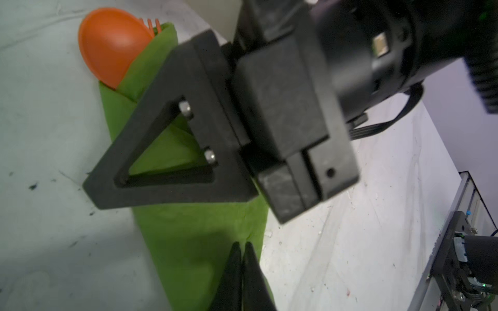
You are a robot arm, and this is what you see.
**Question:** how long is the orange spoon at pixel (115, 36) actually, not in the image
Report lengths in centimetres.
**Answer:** 3.8 cm.

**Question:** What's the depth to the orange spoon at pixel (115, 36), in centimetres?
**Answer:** 10.3 cm.

